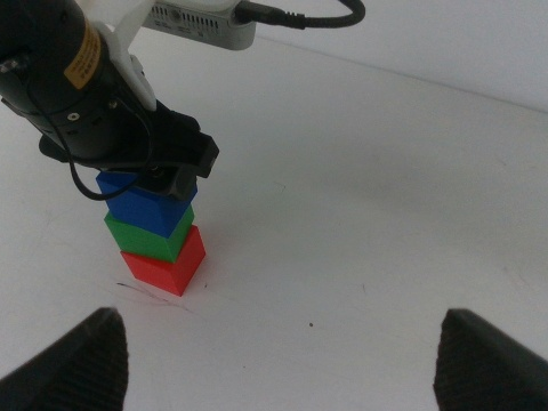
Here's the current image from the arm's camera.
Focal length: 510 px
What's the depth of pixel (x=234, y=80) in this frame? [centimeters]

65.3 centimetres, roughly.

How far do you reckon pixel (x=458, y=119) is from pixel (x=417, y=111)? [centimeters]

4.5 centimetres

How far into the scene is pixel (x=270, y=333), counting from the camera? [centimeters]

Depth: 45.0 centimetres.

closer to camera: pixel (x=458, y=119) or pixel (x=337, y=279)?

Pixel (x=337, y=279) is closer to the camera.

Work out which of pixel (x=417, y=111) and pixel (x=53, y=77) is closer to the camera.

Pixel (x=53, y=77) is the nearer one.

I want to know how far pixel (x=234, y=80) is from pixel (x=251, y=125). [centimeters]

About 8.4 centimetres, straight-line.

